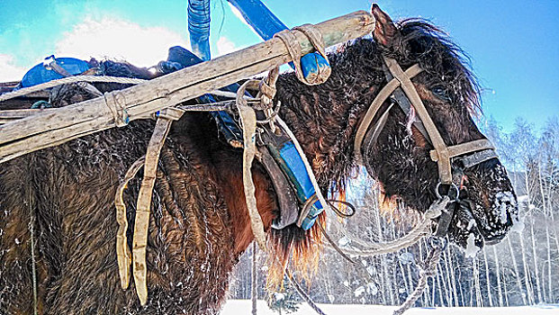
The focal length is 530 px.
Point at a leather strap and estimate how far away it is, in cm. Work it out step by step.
Pixel: (147, 202)
Opposite edges: (139, 301), (161, 111)
Apparent size = sqrt((161 - 139)^2 + (301 - 111)^2) = 191 px
True size: about 46.0 cm
Depth = focal length * true size / apparent size = 530 * 46.0 / 191 = 127.6 cm
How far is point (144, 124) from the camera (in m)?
1.410
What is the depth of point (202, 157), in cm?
144.7
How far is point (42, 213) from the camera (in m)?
1.282
